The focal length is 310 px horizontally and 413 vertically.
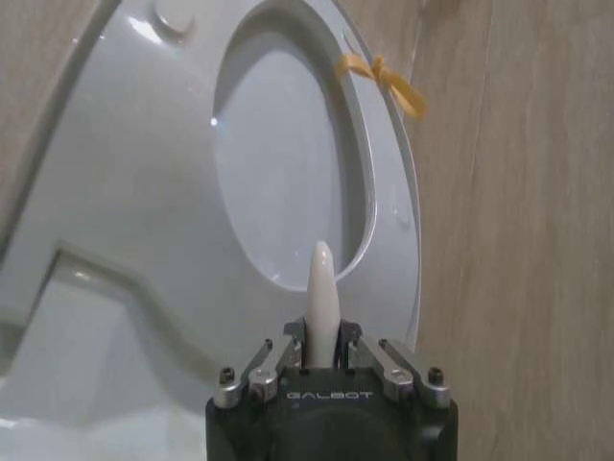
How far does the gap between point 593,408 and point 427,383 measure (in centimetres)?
52.0

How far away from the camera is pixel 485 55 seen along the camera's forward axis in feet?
2.67

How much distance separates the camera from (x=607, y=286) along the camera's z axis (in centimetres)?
48.0

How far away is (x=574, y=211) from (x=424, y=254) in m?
0.30

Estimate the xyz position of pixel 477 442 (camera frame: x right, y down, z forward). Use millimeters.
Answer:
(306, 285, 557)

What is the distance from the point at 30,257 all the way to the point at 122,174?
69mm

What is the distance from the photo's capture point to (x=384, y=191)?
1.291 feet

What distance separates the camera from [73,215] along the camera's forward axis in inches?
8.43

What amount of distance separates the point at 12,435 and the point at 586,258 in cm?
72.5

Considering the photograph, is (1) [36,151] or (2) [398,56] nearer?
(1) [36,151]

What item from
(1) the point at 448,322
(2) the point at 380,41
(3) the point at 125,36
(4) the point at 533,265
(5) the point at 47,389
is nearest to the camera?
(5) the point at 47,389

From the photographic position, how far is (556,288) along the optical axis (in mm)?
532

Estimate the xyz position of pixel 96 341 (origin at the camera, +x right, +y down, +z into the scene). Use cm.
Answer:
(-15.5, 5.9, 22.4)

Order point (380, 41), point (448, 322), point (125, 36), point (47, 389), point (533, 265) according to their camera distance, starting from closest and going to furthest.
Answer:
1. point (47, 389)
2. point (125, 36)
3. point (533, 265)
4. point (448, 322)
5. point (380, 41)

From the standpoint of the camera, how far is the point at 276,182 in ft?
1.25

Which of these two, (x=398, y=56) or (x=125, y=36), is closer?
(x=125, y=36)

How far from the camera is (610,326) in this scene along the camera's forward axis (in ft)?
1.52

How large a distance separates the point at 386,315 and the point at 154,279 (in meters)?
0.24

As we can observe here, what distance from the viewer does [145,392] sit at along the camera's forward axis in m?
0.24

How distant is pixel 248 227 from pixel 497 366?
0.51 m

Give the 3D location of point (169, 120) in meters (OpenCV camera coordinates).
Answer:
(-0.112, -0.068, 0.246)

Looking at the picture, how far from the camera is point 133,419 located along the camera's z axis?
0.23 metres

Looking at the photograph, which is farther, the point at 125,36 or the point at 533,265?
the point at 533,265
